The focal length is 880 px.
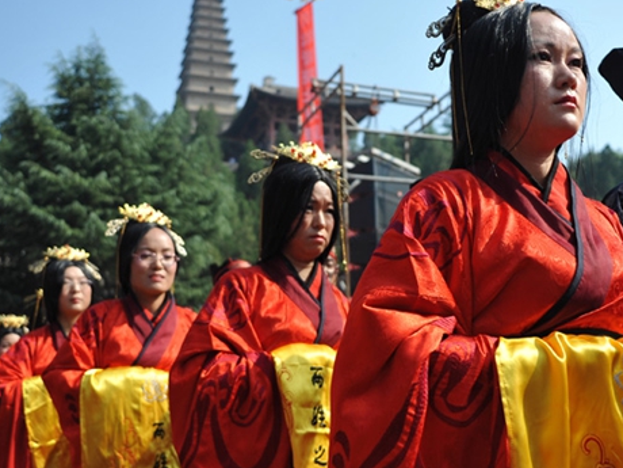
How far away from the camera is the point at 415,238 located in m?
2.03

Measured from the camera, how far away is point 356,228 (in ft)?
63.8

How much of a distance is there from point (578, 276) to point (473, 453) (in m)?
0.49

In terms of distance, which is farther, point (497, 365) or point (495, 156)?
point (495, 156)

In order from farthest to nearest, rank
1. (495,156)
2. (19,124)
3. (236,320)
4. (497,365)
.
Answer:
(19,124)
(236,320)
(495,156)
(497,365)

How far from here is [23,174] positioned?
1745 centimetres

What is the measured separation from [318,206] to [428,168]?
39684mm

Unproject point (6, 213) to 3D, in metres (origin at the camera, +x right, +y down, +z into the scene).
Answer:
(-5.86, -0.39, 16.99)

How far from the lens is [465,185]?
84.8 inches

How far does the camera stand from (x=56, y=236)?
16.6 m

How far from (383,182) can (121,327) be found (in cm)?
1460

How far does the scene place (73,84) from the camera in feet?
61.4

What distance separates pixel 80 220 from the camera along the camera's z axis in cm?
1683

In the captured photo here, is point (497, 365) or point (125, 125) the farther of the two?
point (125, 125)

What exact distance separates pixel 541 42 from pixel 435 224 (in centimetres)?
60

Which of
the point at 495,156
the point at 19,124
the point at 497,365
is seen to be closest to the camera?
the point at 497,365

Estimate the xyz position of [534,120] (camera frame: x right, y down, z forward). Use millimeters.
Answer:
(564, -288, 2227)

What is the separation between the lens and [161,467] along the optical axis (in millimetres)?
3995

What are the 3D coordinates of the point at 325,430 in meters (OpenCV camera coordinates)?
(0.05, 0.69, 3.07)

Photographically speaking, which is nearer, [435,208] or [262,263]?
[435,208]

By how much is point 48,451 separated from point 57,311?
1162mm

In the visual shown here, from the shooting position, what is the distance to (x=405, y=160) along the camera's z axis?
67.8 feet

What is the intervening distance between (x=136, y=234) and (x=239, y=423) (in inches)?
68.7
